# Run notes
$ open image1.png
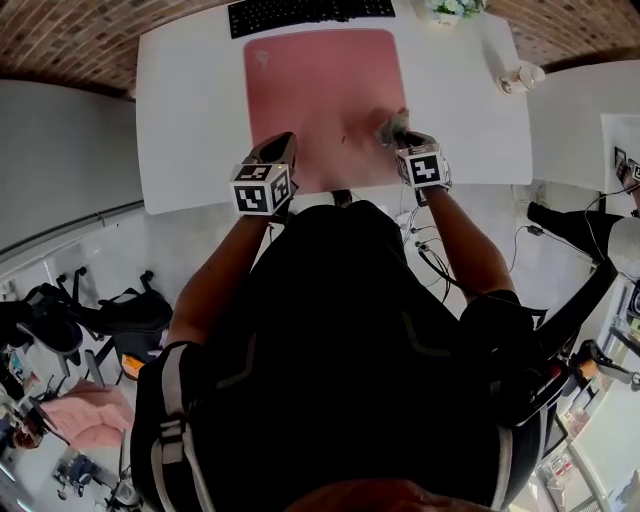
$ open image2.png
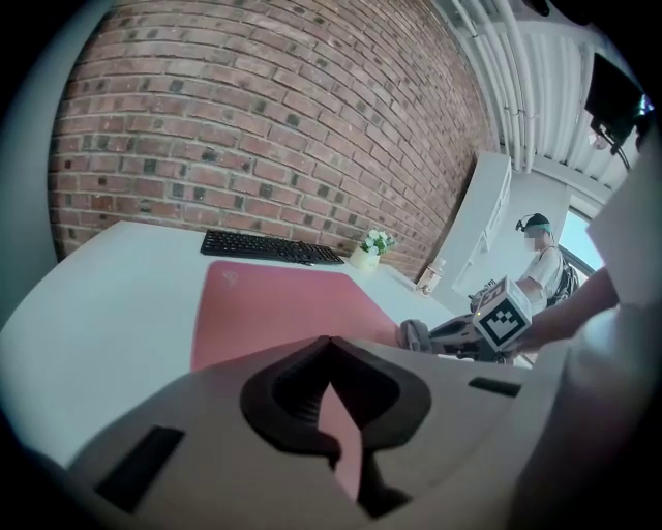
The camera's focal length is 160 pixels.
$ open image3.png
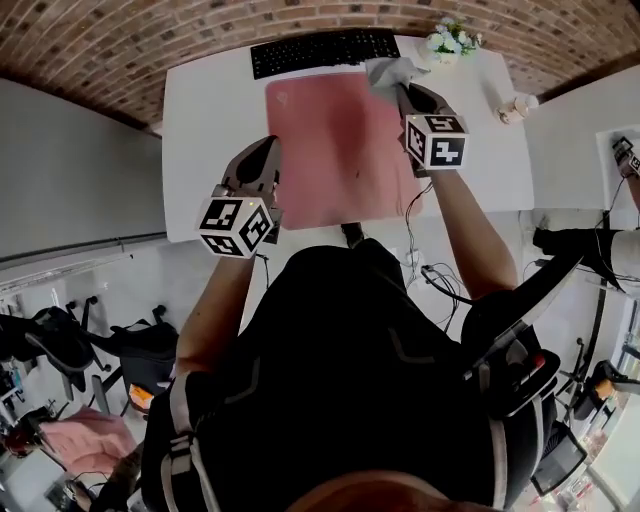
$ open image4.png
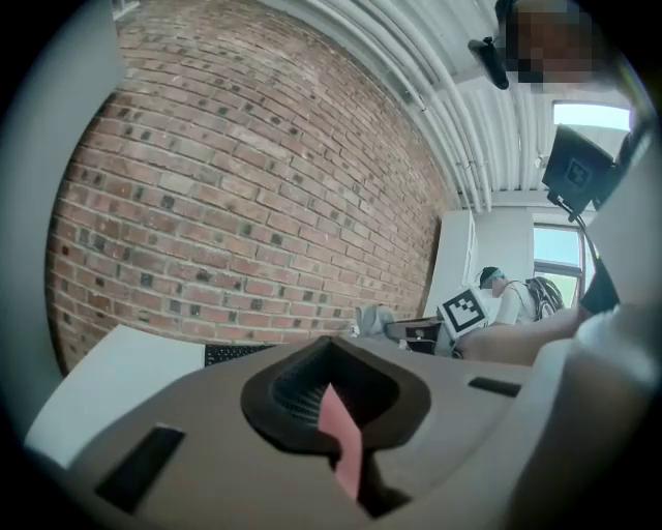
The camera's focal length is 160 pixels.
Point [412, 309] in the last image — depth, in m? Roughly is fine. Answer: 1.20
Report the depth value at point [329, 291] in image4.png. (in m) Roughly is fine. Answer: 0.67
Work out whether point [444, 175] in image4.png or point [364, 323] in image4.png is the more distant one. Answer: point [444, 175] in image4.png
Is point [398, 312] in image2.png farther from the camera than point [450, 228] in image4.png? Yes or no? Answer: No
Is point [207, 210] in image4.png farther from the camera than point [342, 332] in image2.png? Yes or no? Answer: Yes
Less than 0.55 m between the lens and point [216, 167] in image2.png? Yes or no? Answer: Yes
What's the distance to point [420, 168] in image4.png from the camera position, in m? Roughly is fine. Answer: 1.08
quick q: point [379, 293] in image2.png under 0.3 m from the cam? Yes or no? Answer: No
